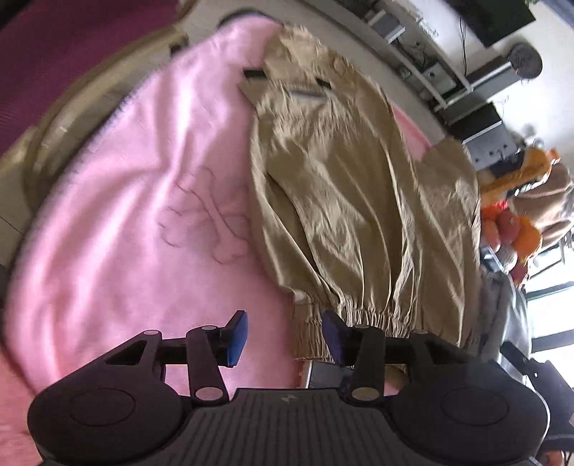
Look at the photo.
The range from the camera to pixel (x=126, y=258) is seven inches.
Of the khaki garment at (x=344, y=201) and the pink blanket at (x=125, y=215), the one farther from the camera is the khaki garment.
Pixel (x=455, y=117) sits seventy-one inches from the camera.
Measured point to point, the pink blanket at (x=125, y=215) and pixel (x=487, y=258) are twenty-seven inches apart.
The khaki garment at (x=344, y=201) and pixel (x=241, y=122) sit about six inches from each other.
